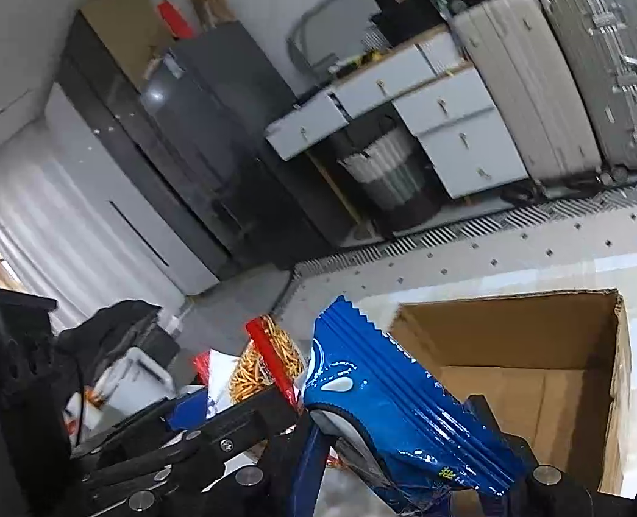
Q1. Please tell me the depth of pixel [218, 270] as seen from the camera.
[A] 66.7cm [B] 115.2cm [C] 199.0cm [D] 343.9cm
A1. D

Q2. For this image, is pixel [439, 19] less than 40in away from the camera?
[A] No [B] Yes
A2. A

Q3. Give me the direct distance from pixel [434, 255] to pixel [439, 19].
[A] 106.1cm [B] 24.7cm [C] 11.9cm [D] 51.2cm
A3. A

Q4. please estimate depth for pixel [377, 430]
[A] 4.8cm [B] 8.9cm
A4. B

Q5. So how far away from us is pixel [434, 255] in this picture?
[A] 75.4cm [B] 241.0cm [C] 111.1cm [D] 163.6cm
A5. D

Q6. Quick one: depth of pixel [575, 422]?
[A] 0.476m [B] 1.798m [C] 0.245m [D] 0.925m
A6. C

